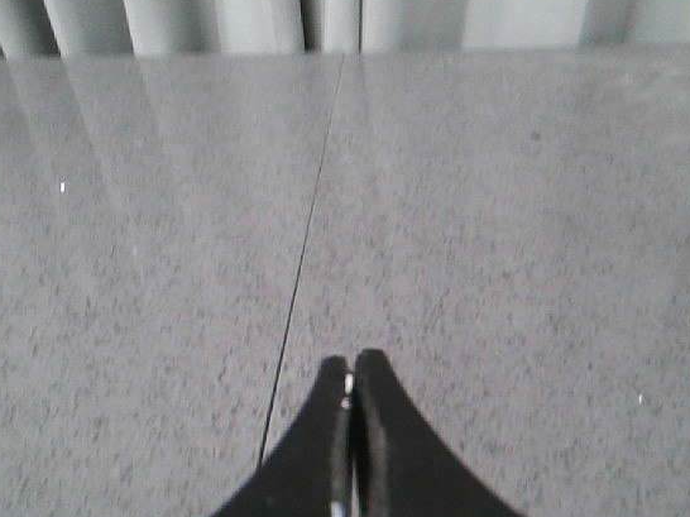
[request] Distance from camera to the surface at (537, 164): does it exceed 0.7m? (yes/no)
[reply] No
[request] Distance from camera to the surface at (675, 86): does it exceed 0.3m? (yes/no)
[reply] Yes
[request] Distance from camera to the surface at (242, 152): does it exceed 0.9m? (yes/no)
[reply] No
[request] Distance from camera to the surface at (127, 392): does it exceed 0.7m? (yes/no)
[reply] No
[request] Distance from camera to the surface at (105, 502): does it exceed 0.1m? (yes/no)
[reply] Yes
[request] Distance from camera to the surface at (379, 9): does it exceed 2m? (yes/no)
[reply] No
